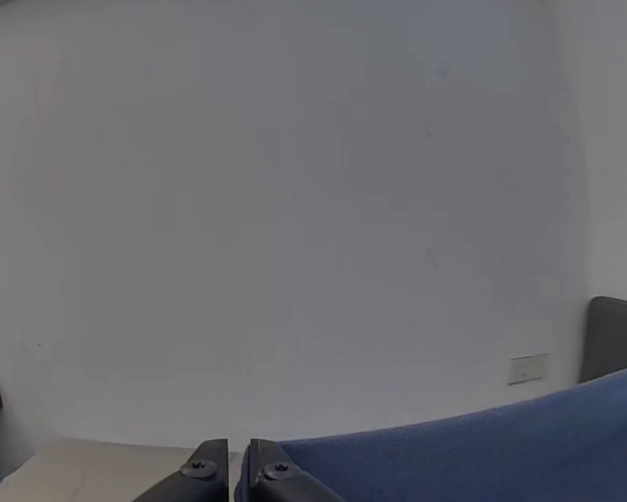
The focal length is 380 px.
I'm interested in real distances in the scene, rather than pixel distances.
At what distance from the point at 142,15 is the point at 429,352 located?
105.4cm

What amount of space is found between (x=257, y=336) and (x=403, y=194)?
45.0 centimetres

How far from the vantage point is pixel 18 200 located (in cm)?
74.3

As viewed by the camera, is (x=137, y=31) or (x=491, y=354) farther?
(x=491, y=354)

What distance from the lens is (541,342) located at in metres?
0.907

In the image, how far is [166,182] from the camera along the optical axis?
0.786 metres

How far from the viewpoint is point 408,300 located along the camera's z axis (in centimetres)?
85.8

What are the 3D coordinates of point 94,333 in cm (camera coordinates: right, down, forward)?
(-51.0, 19.3, 78.2)

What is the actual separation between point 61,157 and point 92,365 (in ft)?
1.682

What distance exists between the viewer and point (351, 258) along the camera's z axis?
839 millimetres

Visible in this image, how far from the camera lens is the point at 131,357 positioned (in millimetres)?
794

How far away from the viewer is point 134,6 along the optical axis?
2.445 feet

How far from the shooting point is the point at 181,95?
777 millimetres

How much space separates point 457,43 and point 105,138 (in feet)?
2.854

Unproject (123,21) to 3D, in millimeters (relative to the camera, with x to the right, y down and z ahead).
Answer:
(-429, -573, 746)

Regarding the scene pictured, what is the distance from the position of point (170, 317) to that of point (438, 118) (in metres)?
0.764

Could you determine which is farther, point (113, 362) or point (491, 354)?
point (491, 354)

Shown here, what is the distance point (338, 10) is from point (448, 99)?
1.068 feet

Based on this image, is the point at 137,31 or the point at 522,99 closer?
the point at 137,31

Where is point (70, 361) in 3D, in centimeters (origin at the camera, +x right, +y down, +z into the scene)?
(-58.7, 26.8, 77.6)

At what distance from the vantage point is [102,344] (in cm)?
78.5
